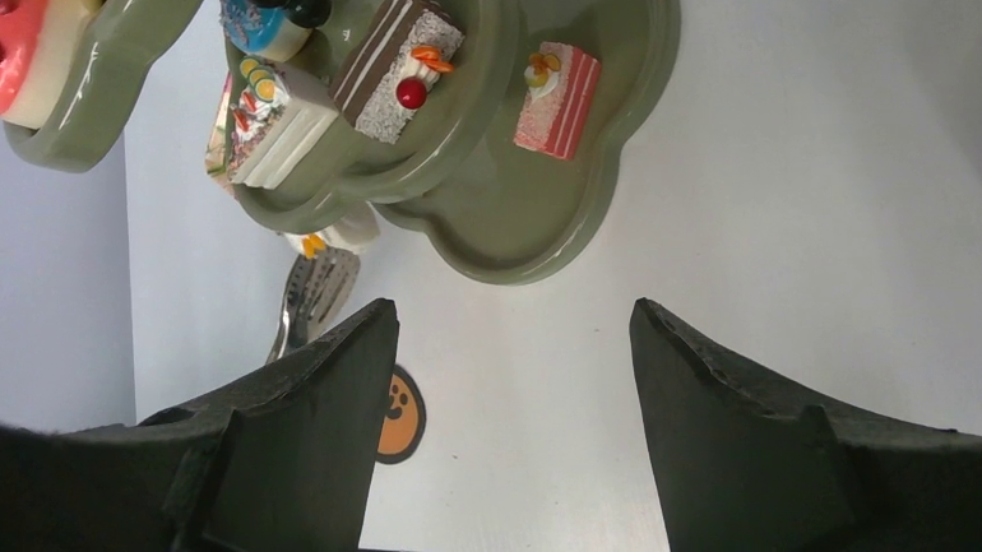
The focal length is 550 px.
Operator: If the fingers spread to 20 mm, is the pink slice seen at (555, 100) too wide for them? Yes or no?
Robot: Yes.
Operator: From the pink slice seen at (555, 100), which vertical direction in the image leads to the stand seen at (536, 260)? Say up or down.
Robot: Down.
